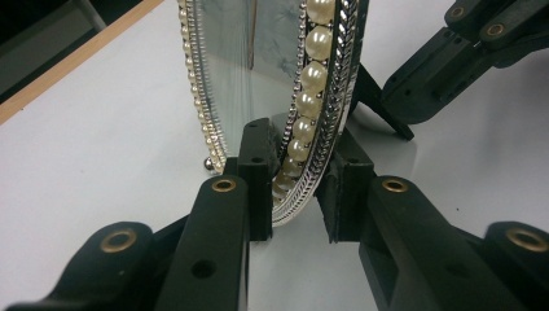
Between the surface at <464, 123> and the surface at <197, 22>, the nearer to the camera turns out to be the surface at <197, 22>.
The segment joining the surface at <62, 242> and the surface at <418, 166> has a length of 22.4 centimeters.
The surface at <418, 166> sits 16.0 centimeters from the camera.
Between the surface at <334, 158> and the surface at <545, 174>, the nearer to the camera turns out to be the surface at <334, 158>.
